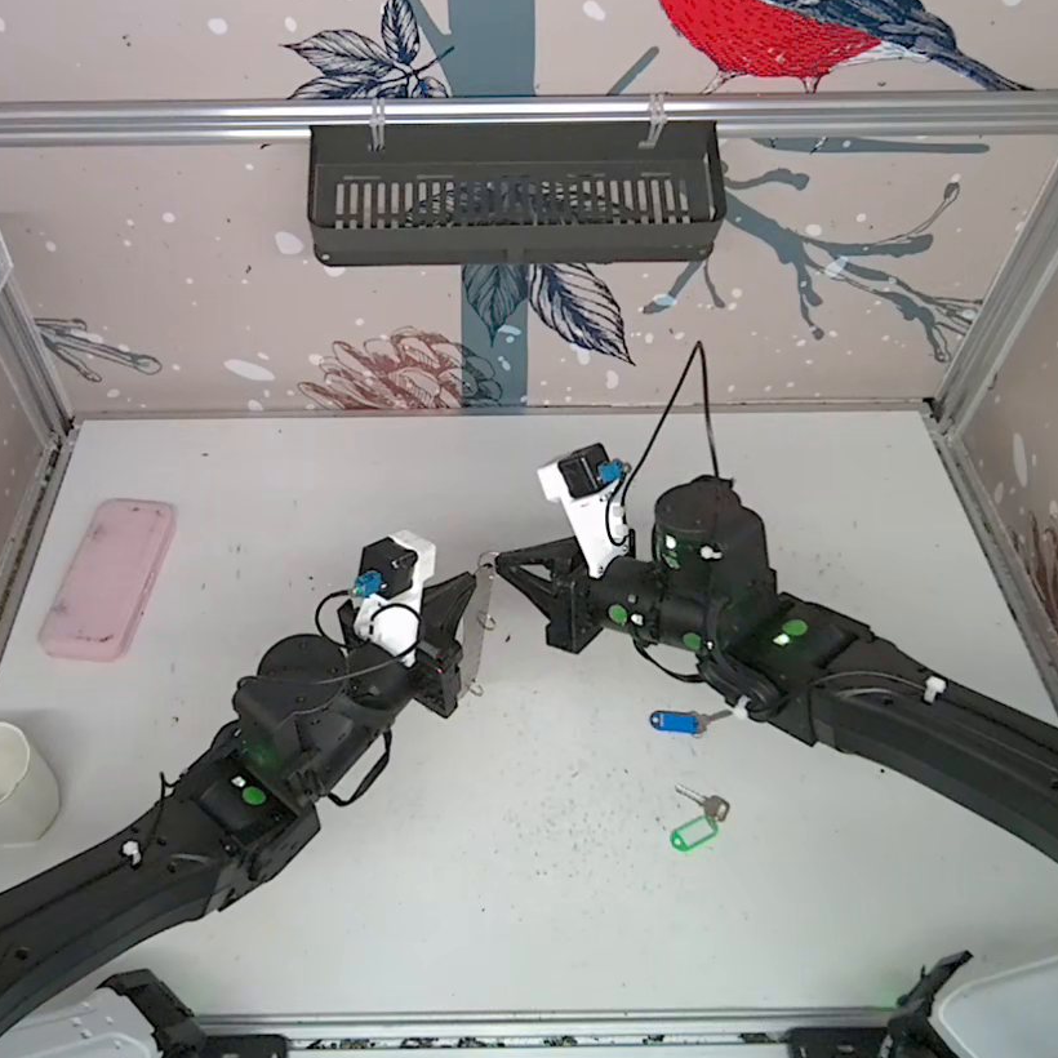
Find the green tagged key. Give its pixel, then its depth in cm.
(694, 832), 88.3 cm
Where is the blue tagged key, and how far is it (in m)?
(689, 724), 0.952 m
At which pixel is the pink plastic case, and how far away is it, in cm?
(97, 612), 103.0 cm
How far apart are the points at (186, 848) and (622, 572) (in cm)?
35.1
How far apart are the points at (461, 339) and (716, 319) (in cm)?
32.7
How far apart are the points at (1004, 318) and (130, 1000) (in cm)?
117.3
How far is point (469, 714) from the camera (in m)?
0.969
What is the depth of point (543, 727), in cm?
95.8
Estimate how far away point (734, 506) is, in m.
0.621
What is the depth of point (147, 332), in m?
1.212
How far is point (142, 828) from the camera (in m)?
0.559
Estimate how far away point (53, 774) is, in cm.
90.4
